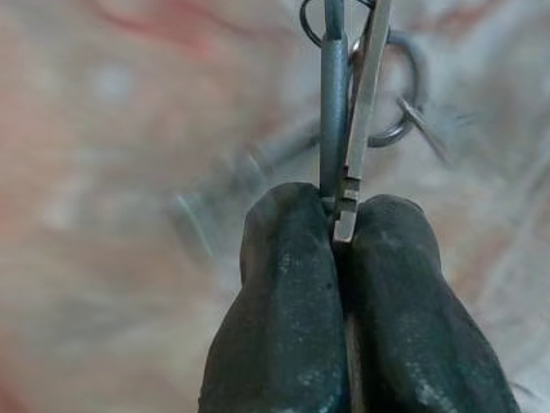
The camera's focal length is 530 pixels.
Looking at the point at (483,64) and the point at (133,225), the one further back is the point at (483,64).
Seen from the camera, the point at (466,78) lies at a depth of 29 cm.
Subtracting the depth of the point at (188,96) from that of the point at (528,227) gives 27 cm.
In camera coordinates, the point at (463,16) has a depth of 26 cm.
